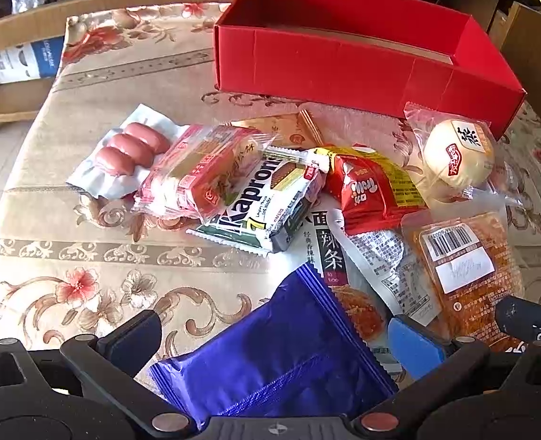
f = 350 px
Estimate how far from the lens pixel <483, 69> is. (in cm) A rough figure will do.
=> around 32 cm
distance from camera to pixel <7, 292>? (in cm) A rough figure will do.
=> around 19 cm
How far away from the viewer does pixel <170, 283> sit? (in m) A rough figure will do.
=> around 0.21 m
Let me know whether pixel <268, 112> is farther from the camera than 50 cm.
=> no
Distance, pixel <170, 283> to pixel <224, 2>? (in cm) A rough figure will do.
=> around 38 cm
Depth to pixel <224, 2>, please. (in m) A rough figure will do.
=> around 0.40 m
